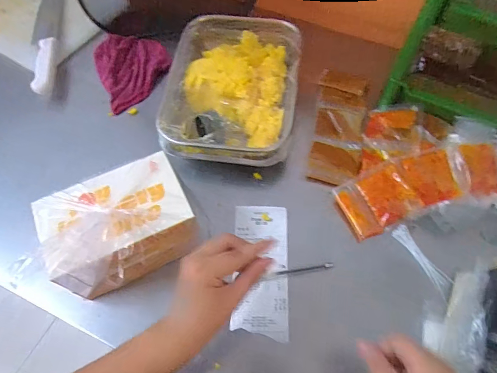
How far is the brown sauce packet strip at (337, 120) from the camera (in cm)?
58.3
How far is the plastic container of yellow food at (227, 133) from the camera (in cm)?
59.1
